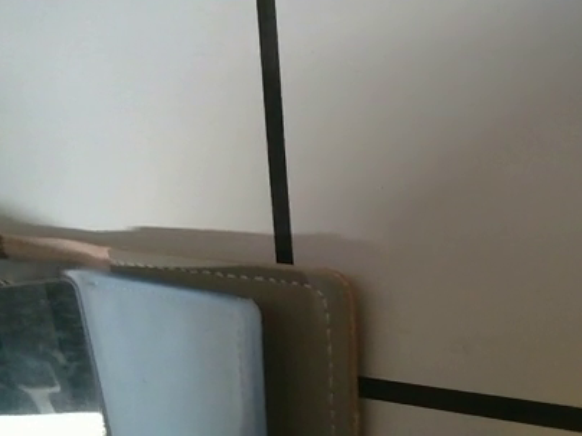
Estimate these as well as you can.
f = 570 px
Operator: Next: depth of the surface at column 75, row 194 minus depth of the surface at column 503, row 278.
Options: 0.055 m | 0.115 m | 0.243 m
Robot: 0.055 m
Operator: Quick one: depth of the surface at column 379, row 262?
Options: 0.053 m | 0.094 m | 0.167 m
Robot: 0.094 m
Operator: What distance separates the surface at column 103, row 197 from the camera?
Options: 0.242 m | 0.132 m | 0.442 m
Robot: 0.132 m
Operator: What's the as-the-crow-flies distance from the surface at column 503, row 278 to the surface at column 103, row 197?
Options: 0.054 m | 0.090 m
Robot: 0.090 m
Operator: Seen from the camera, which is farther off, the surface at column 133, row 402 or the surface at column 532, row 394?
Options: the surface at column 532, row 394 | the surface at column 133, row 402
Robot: the surface at column 133, row 402
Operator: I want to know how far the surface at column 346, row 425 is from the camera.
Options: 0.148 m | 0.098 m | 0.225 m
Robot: 0.098 m
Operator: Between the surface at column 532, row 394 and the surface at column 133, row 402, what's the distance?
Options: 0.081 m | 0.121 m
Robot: 0.081 m
